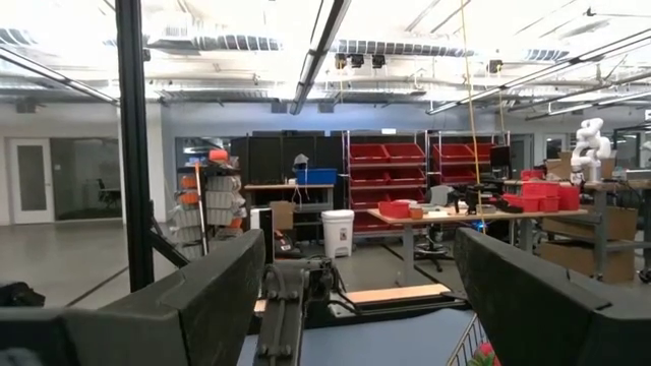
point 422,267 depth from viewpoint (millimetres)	3416
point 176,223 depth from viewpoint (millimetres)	2526
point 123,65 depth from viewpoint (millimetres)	603
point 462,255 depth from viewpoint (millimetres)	100
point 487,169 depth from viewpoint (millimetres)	4456
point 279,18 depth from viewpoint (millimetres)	3604
